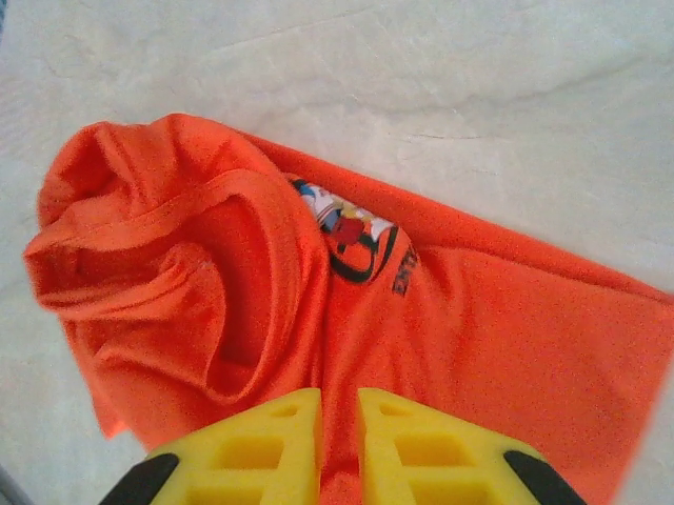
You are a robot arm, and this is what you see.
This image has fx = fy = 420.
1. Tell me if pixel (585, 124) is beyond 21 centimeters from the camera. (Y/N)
N
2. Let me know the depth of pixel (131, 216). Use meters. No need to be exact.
The camera is 0.19 meters from pixel (131, 216).
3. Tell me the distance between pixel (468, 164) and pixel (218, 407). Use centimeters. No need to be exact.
Somewhere around 16 centimeters.
